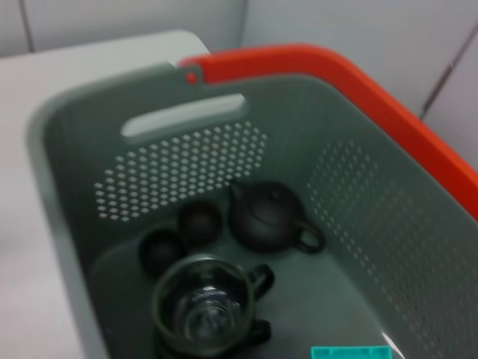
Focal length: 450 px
- the black teapot physical width: 8.0 centimetres.
